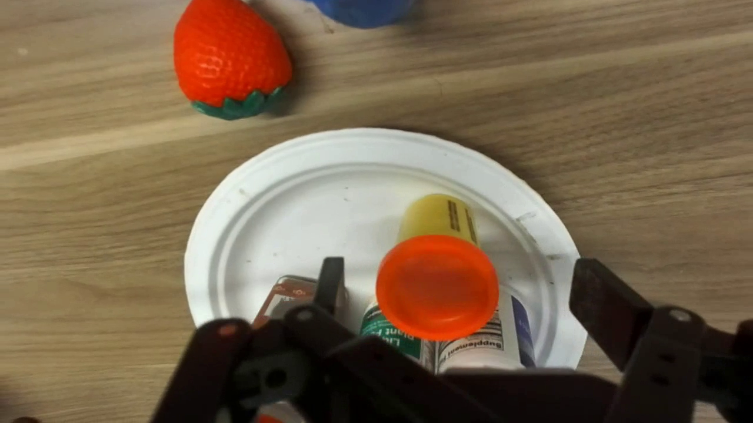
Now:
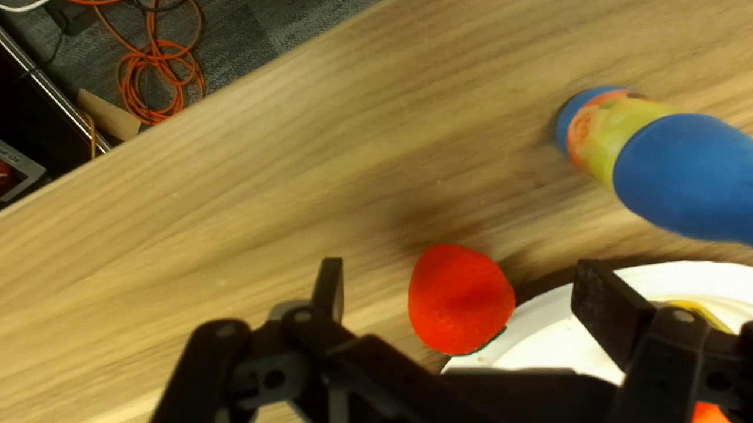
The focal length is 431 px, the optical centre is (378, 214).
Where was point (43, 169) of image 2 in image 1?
hidden
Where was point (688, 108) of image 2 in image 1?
out of view
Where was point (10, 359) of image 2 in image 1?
out of view
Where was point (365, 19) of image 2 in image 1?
out of view
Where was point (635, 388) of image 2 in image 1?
on the gripper
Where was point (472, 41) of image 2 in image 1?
out of view
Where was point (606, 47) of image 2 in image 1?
out of view
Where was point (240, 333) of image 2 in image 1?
on the gripper
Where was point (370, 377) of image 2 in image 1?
on the gripper
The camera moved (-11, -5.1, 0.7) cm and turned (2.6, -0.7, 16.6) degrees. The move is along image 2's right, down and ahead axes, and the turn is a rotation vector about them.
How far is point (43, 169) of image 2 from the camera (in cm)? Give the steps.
In image 1: hidden, so can't triangulate
Estimated depth ≈ 116.3 cm
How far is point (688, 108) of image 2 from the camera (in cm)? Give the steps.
In image 1: out of view, so can't triangulate
Estimated depth ≈ 17.1 cm
